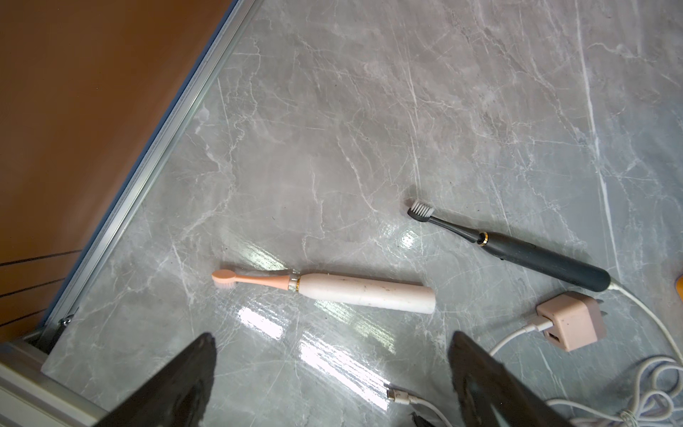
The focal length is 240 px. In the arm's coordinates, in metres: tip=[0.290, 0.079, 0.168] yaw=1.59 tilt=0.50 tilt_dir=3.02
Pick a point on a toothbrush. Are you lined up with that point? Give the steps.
Toothbrush: pixel (503, 246)
Going straight down, the gripper lands at: (323, 265)
Offset right in the image: about 0.181 m
Offset up in the image: about 0.019 m
Image right, in the arm's axes = (cos(yaw), sin(yaw)) = (cos(1.59), sin(1.59)) = (-0.019, 1.000)
Image up, in the arm's axes = (-sin(yaw), cos(yaw)) = (-1.000, -0.019)
Move = offset right * image right + offset up * image up = 0.181 * (-0.019, 1.000) + 0.019 * (-1.000, -0.019) = (-0.022, 0.181) m
New position = tip + move = (0.290, 0.079) + (-0.022, 0.181) = (0.268, 0.260) m
Distance to move = sqrt((-0.022)^2 + 0.181^2) = 0.182 m
Lined up (within 0.02 m)? 0.182 >= 0.02, so no
